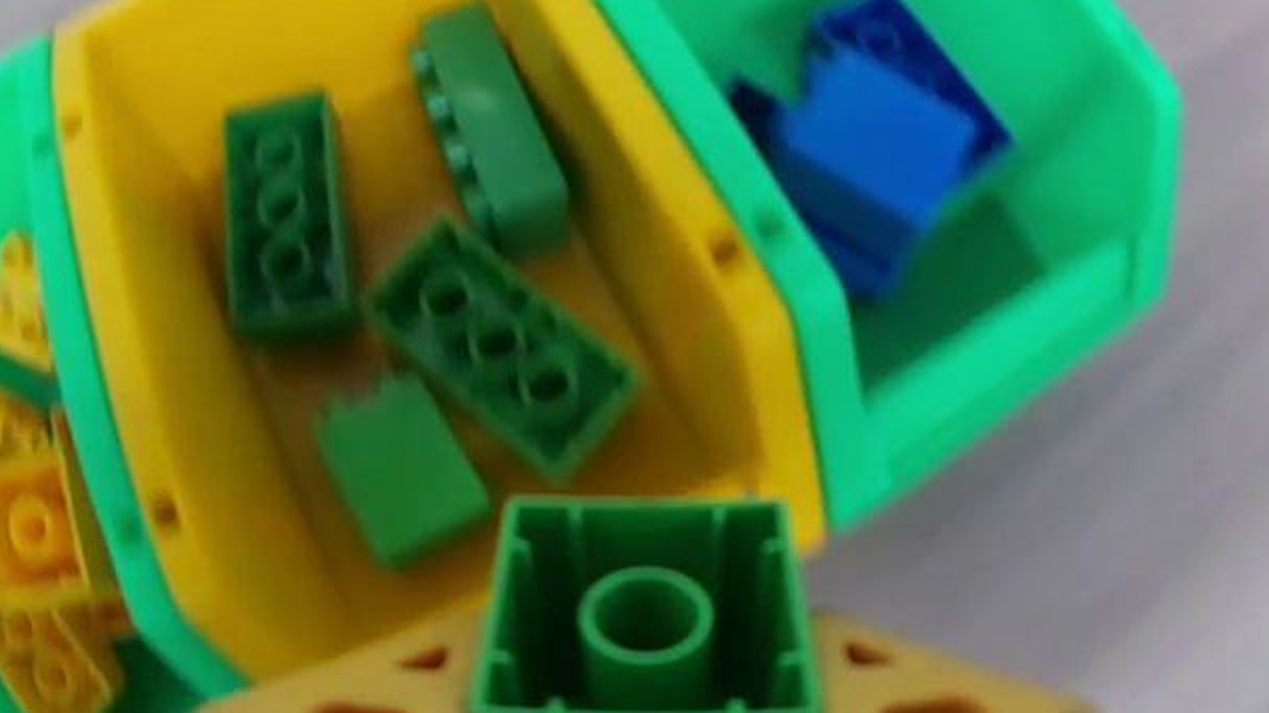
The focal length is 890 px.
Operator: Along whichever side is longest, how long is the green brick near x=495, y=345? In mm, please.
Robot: 66
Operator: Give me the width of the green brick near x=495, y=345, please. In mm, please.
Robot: 32
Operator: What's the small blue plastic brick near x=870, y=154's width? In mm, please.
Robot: 40
